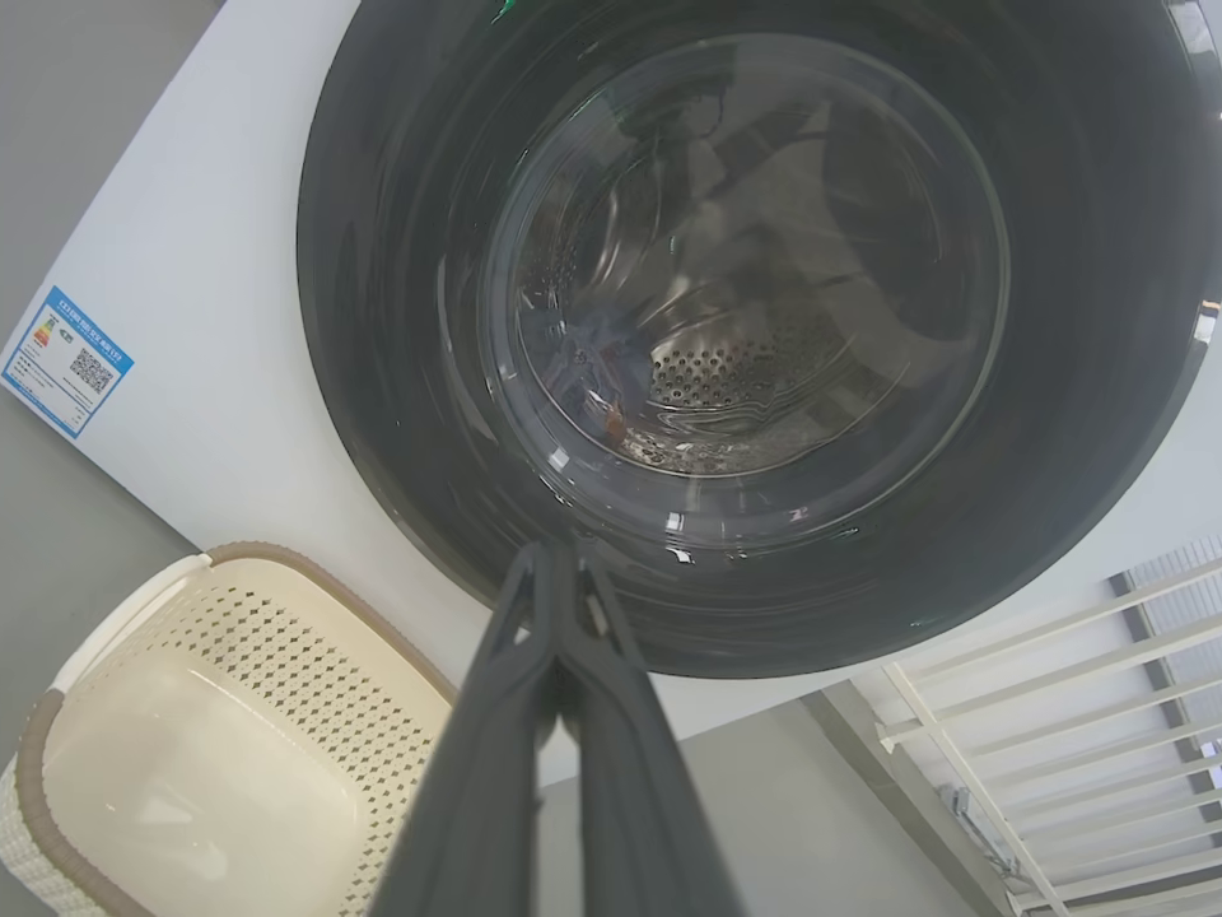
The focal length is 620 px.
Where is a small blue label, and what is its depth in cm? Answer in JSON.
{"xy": [68, 367], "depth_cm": 42.2}
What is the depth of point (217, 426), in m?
0.427
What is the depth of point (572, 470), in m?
0.429
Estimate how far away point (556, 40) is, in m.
0.284
